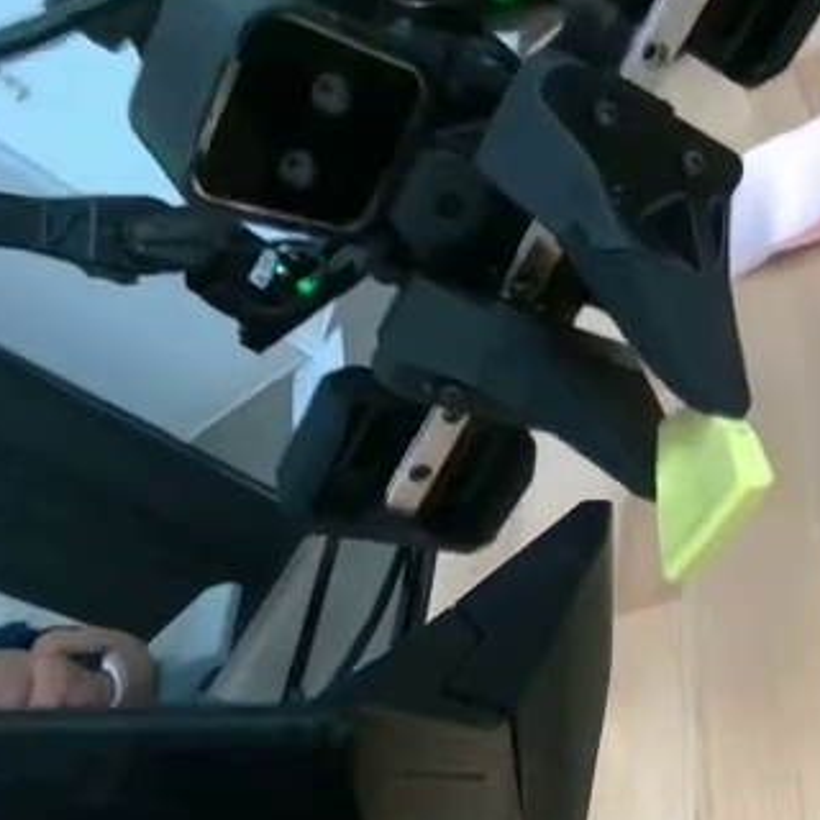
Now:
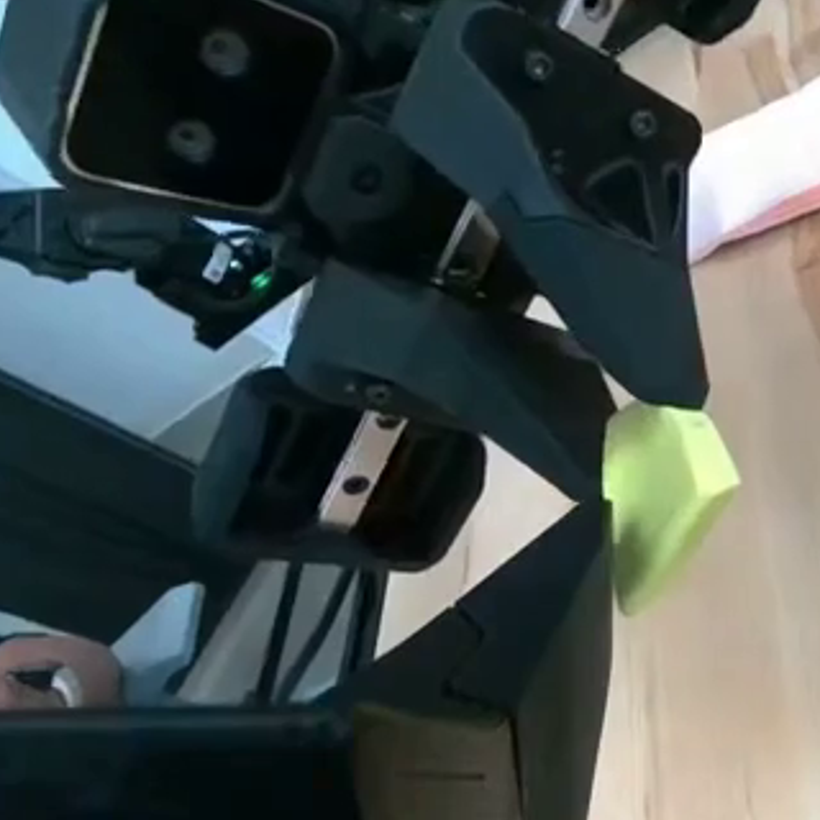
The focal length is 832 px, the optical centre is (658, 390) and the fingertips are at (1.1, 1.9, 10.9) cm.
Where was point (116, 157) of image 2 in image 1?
[234, 182]
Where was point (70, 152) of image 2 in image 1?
[199, 179]
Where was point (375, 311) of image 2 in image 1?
[452, 320]
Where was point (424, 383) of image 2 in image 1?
[494, 385]
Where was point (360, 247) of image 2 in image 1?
[437, 263]
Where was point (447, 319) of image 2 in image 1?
[515, 329]
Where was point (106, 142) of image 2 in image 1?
[226, 169]
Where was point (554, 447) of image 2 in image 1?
[615, 445]
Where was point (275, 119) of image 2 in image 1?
[366, 148]
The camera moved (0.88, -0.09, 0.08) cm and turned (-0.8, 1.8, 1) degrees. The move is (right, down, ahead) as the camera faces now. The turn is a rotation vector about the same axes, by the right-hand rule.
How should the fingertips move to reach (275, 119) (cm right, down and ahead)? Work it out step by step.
In image 1: (366, 148)
Lens distortion: small
Corrected for the turn = (366, 148) rotated by (0.8, -1.8, -1) degrees = (331, 138)
Parallax in x = 331 − 275 = 56 px
Pixels from centre = 331 − 658 = -327 px
Depth = (focal length × move right − pixels from centre × move ahead) ÷ parallax = (832 × 0.88 − (-327) × 0.08) ÷ 56 = (732.16 − (-26.16)) ÷ 56 = 758.32 ÷ 56 = 13.5 cm
Right of the camera = (x − centre x) × depth ÷ focal length = (275 − 658) × 13.5 ÷ 832 = -6.2 cm
Down from the camera = (y − centre y) × depth ÷ focal length = (119 − 390) × 13.5 ÷ 832 = -4.4 cm
Offset = (right, down, depth) − fingertips = (-6.2, -4.4, 13.5) − (1.1, 1.9, 10.9) = (-7.3, -6.3, 2.6) cm
Is that point where the fingertips would close? no
